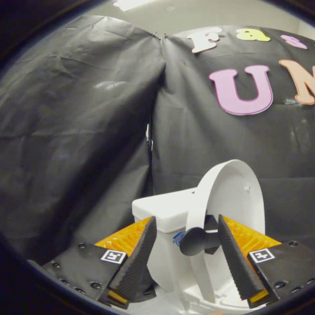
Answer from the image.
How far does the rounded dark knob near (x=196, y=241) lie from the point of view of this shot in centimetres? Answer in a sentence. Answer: In this image, the depth of the rounded dark knob near (x=196, y=241) is roughly 12.4 cm.
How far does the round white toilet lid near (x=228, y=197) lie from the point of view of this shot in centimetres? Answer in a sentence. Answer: In this image, the depth of the round white toilet lid near (x=228, y=197) is roughly 27.9 cm.
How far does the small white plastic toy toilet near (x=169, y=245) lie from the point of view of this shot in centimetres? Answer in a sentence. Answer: In this image, the depth of the small white plastic toy toilet near (x=169, y=245) is roughly 18.5 cm.
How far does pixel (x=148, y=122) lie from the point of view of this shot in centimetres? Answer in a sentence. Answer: In this image, the depth of pixel (x=148, y=122) is roughly 72.2 cm.
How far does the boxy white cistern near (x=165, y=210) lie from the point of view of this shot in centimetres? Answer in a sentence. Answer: In this image, the depth of the boxy white cistern near (x=165, y=210) is roughly 20.7 cm.
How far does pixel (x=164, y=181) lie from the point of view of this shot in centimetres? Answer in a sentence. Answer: In this image, the depth of pixel (x=164, y=181) is roughly 69.2 cm.
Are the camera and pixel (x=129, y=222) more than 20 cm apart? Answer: Yes
